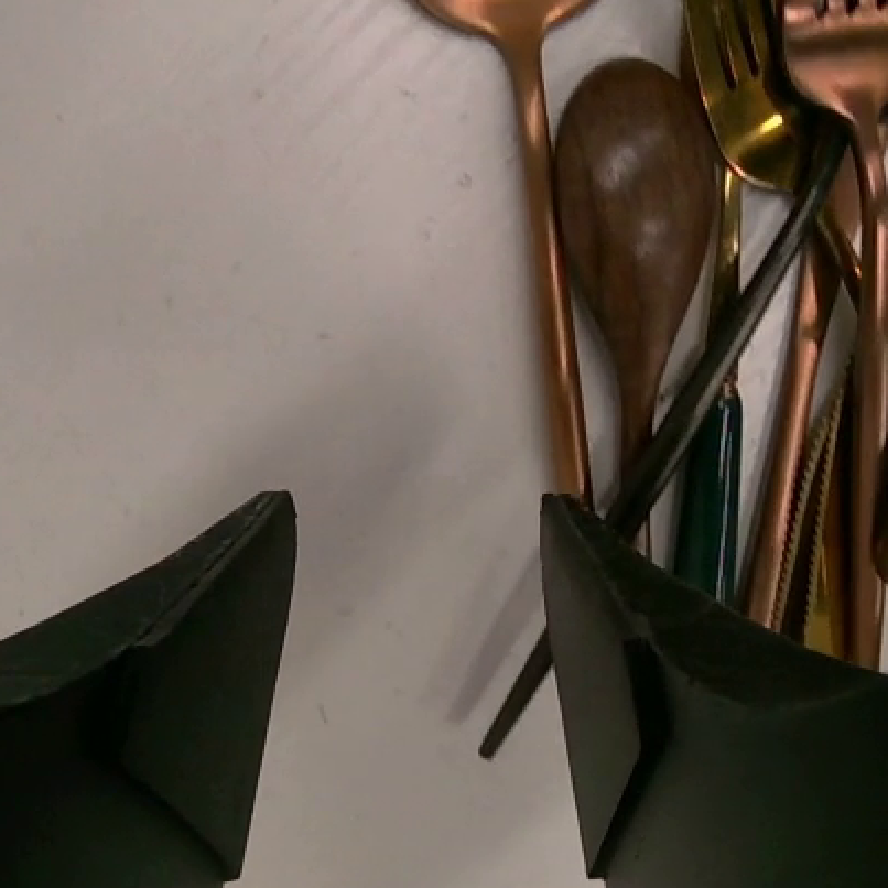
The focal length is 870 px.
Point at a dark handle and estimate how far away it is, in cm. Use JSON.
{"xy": [706, 543], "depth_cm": 18.6}
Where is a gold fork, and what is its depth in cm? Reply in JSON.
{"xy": [847, 18], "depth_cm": 15.9}
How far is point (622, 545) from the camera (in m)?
0.114
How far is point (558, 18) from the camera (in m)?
0.159
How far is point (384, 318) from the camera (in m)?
0.182
